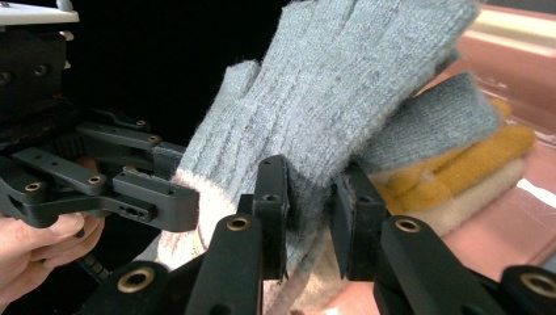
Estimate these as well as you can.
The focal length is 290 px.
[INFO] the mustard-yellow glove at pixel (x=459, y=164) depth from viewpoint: 184 millimeters.
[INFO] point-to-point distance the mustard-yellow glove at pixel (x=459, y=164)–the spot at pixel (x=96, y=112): 237 millimeters.
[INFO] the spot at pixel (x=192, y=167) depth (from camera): 139 millimeters.
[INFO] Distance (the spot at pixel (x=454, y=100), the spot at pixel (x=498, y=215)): 130 millimeters.
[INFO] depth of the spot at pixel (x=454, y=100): 95 millimeters.
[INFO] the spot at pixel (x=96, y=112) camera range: 182 millimeters.
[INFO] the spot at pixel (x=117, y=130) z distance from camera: 172 millimeters.
